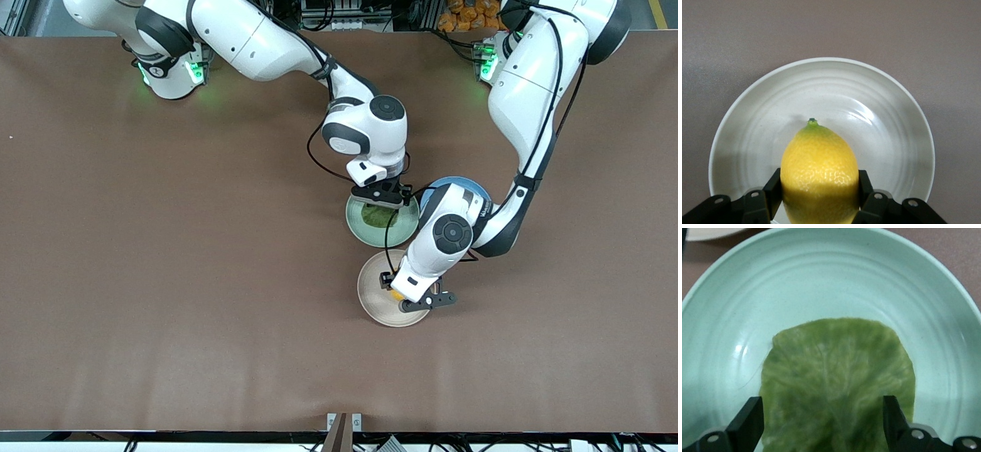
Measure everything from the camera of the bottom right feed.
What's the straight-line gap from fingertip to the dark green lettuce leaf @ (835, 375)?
23 millimeters
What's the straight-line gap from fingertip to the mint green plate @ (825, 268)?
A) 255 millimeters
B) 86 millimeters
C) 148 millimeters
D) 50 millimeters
B) 86 millimeters
